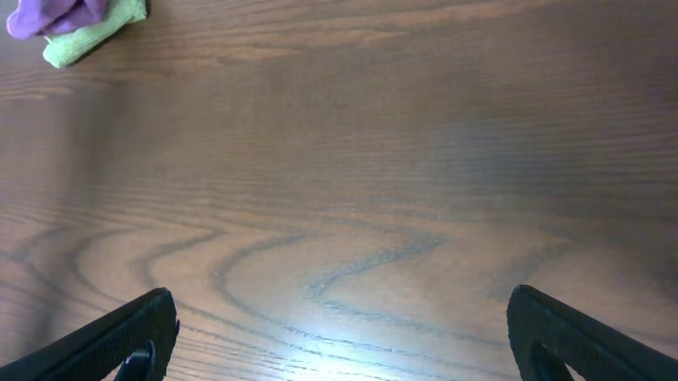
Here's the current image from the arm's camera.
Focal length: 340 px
What's the distance to the spot at [38, 357] from the camera position?
A: 37 millimeters B: 61 millimeters
B
Find the distance between the spot at [159, 18] and the camera.
A: 1767 millimeters B: 695 millimeters C: 1108 millimeters D: 436 millimeters
D
From where this photo was taken, how far away is the spot at [475, 78]?
A: 542 millimeters B: 271 millimeters
B
If you stretched a string from the spot at [589, 98] straight to the spot at [38, 357], how long would it be?
A: 180 millimeters B: 305 millimeters
B
Pick the farther one: the spot at [589, 98] or the spot at [629, 319].
A: the spot at [589, 98] B: the spot at [629, 319]
A
